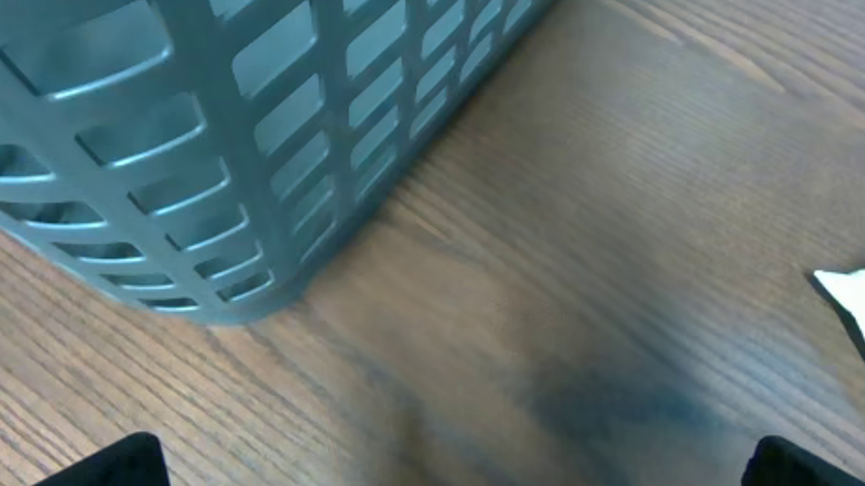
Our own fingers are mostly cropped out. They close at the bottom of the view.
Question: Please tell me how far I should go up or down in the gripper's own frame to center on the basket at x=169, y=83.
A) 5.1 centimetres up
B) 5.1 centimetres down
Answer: A)

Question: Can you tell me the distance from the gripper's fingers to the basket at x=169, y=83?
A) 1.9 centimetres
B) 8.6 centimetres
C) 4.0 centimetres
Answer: B)

